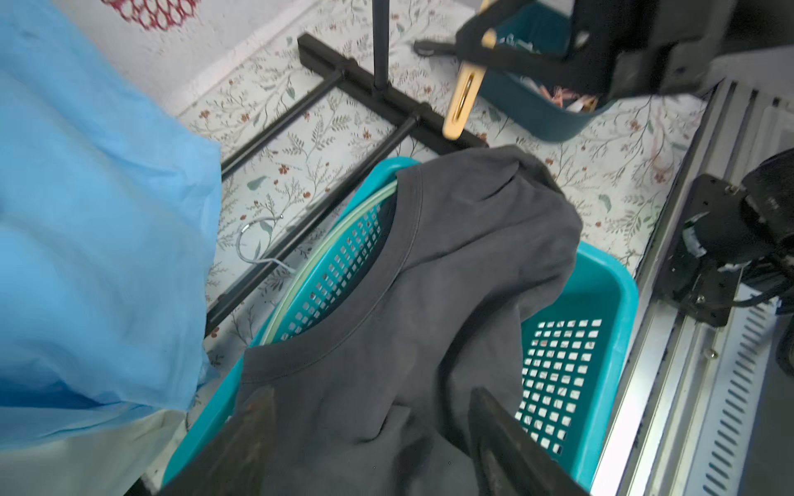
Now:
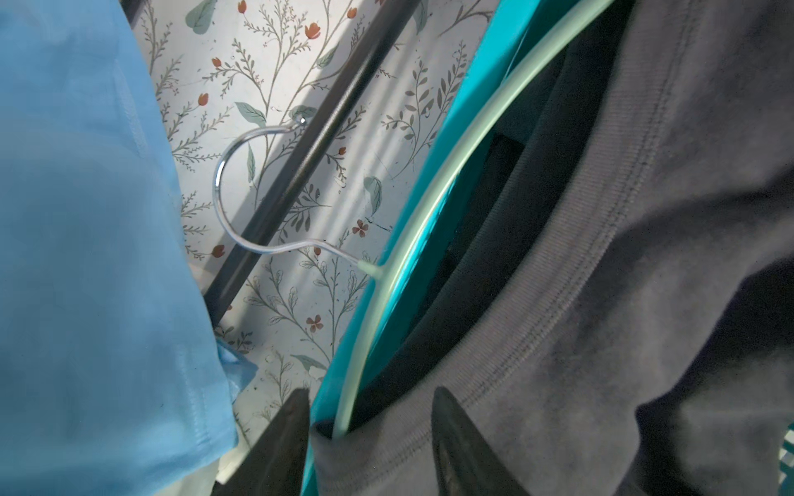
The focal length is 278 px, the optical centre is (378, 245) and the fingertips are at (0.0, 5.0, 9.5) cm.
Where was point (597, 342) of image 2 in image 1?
[386, 310]
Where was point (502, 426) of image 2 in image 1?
[346, 359]
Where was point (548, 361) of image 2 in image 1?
[369, 323]
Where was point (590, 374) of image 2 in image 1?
[380, 324]
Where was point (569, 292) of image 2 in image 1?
[381, 292]
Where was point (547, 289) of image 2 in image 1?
[372, 290]
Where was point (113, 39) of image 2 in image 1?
[211, 186]
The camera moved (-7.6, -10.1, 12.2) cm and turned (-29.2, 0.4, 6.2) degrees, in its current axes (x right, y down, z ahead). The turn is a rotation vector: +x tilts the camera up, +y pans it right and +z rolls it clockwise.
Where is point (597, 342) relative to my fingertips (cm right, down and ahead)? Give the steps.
Same point in image 1: (386, 310)
Lens distortion: small
Without the rotation = (386, 310) rotated by (29.2, -0.4, -6.2) degrees = (383, 164)
Disparity in x = 383 − 597 = -214 px
Pixels from centre = 383 − 378 = 5 px
Depth = (focal length × move right − pixels from centre × move ahead) ÷ disparity = (278 × (-7.6) − 5 × 12.2) ÷ (-214) = (-2112.8 − 61) ÷ (-214) = -2173.8 ÷ (-214) = 10.2 cm
Right of the camera ≈ 8.1 cm
Down from the camera ≈ 3.3 cm
Offset = (right, down, depth) − fingertips = (8.1, 3.3, 10.2) − (0.0, 5.0, 9.5) = (8.1, -1.7, 0.7) cm
Is that point where the fingertips would close? no
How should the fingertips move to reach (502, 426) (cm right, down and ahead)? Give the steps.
Same point in image 1: (346, 359)
Lens distortion: small
Without the rotation = (346, 359) rotated by (29.2, -0.4, -6.2) degrees = (350, 214)
Disparity in y = 214 − 426 = -212 px
Pixels from centre = 214 − 245 = -31 px
Depth = (focal length × move down − pixels from centre × move ahead) ÷ disparity = (278 × (-10.1) − (-31) × 12.2) ÷ (-212) = (-2807.8 − (-378.2)) ÷ (-212) = -2429.6 ÷ (-212) = 11.5 cm
Right of the camera ≈ 5.2 cm
Down from the camera ≈ 7.0 cm
Offset = (right, down, depth) − fingertips = (5.2, 7.0, 11.5) − (0.0, 5.0, 9.5) = (5.2, 2.0, 2.0) cm
Is that point where the fingertips would close? no
